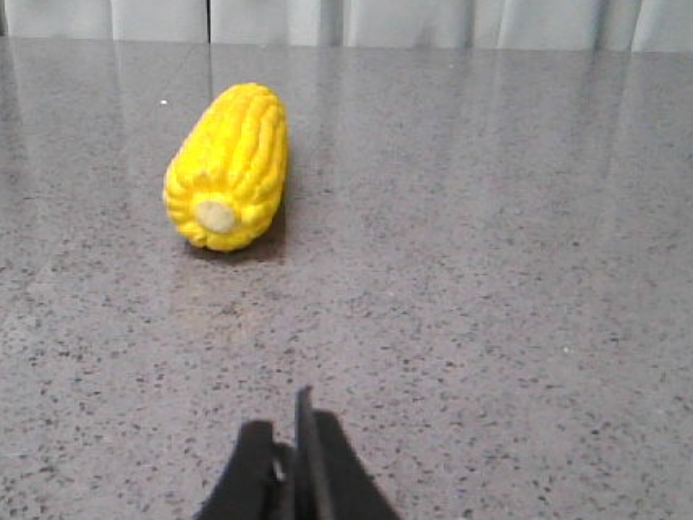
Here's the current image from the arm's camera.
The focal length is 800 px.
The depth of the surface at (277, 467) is 96 mm.
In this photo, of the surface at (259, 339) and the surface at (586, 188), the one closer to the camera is the surface at (259, 339).
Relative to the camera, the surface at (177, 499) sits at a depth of 218 mm.
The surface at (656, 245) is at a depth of 382 mm.
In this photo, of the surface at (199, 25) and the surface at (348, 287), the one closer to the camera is the surface at (348, 287).
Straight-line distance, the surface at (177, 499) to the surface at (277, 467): 135 mm.
